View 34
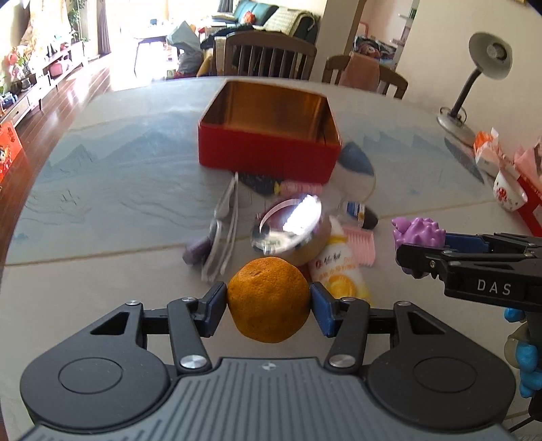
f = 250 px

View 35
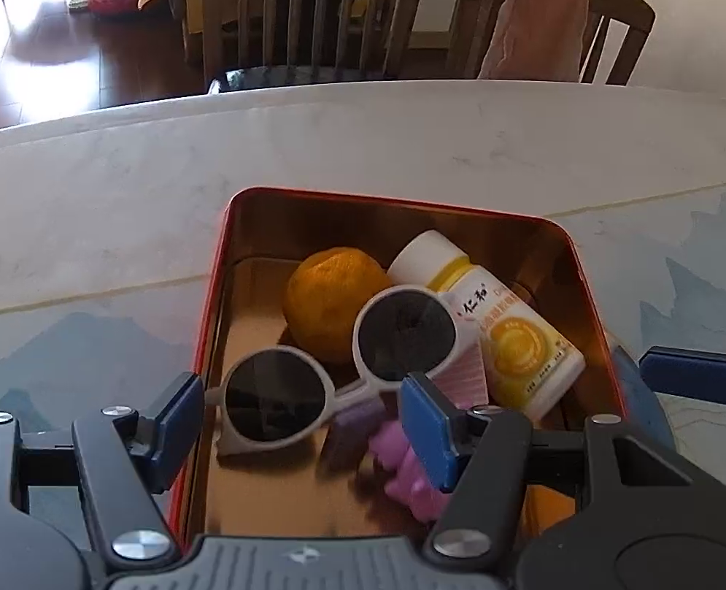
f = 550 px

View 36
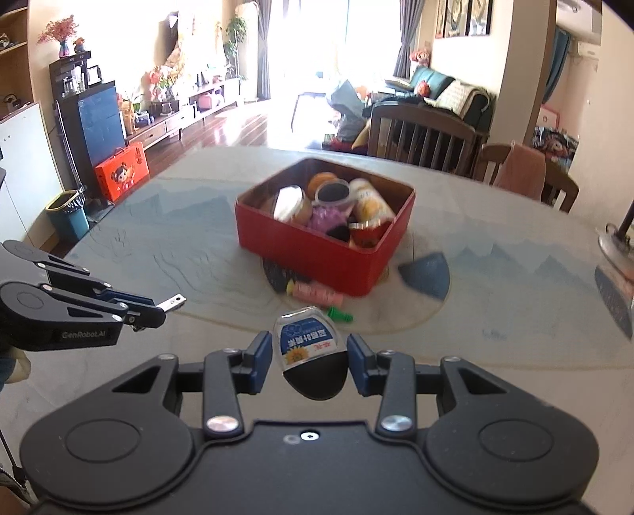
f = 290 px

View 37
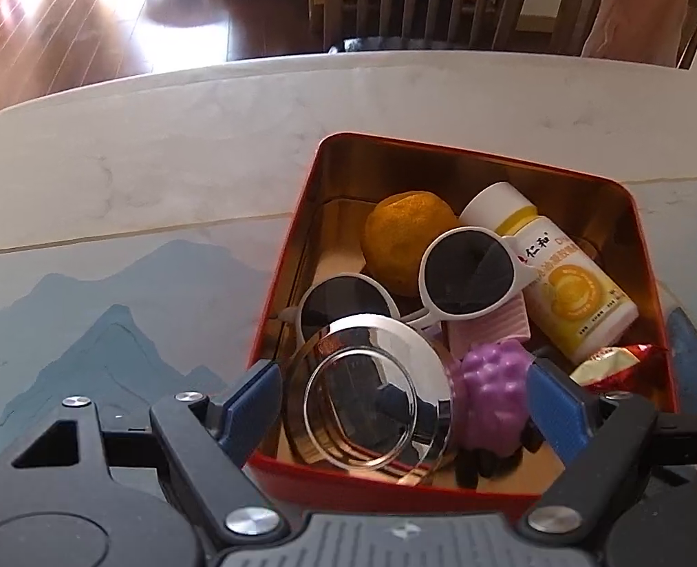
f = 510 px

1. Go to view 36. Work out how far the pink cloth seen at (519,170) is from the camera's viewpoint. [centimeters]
79.0
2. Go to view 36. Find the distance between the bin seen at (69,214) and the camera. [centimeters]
130.0
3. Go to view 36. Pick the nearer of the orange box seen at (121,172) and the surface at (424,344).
surface at (424,344)
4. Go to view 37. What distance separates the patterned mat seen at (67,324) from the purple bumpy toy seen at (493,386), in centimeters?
22.6
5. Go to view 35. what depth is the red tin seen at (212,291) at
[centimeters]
21.3
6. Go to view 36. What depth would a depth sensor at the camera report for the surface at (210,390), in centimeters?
7.0
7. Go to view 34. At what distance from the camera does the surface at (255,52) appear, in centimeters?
101.8
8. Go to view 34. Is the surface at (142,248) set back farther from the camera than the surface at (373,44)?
nope
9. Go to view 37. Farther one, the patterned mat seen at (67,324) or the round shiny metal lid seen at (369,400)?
patterned mat
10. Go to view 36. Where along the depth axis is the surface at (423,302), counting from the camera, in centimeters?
30.9
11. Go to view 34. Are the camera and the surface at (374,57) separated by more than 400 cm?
nope
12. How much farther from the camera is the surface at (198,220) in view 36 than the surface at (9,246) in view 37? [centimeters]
11.3
